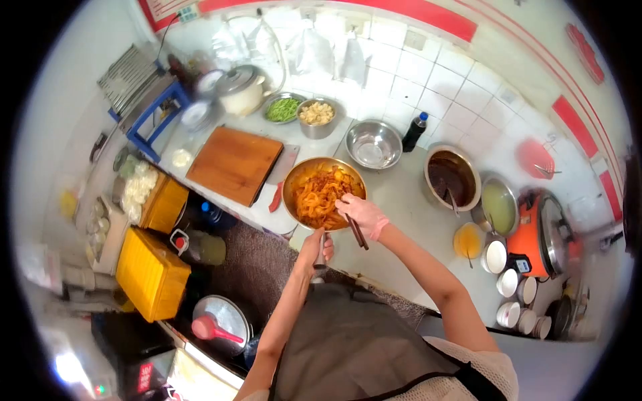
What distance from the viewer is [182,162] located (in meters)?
0.770

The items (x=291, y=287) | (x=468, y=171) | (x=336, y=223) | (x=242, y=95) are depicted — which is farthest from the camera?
(x=242, y=95)

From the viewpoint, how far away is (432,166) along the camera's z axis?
28.91 inches

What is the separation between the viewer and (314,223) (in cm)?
58.3

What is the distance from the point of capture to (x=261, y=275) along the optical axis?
1.363 meters

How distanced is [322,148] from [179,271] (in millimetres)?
967

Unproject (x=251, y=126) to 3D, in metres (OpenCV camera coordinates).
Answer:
(-0.342, -0.357, 0.842)

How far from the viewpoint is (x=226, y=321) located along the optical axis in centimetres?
94.3

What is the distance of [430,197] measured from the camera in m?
0.729

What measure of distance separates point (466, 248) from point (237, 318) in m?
1.165

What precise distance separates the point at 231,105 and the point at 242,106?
0.060 m

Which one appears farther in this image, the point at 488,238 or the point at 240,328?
the point at 240,328

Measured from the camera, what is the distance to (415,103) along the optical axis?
63.9 cm

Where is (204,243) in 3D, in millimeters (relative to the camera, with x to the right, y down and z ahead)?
(-802, 246, 1153)

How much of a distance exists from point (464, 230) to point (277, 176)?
2.460 ft

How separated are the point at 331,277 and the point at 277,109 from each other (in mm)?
1081

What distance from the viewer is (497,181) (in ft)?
2.113

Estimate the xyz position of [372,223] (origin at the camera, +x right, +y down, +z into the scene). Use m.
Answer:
(0.105, 0.041, 0.465)

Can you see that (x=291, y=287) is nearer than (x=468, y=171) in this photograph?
Yes

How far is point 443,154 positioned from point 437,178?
0.322 feet

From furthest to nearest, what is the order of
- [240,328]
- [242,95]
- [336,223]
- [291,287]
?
[240,328] > [242,95] > [336,223] > [291,287]

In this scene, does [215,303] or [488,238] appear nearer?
[488,238]

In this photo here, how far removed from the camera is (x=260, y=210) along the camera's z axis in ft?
2.415
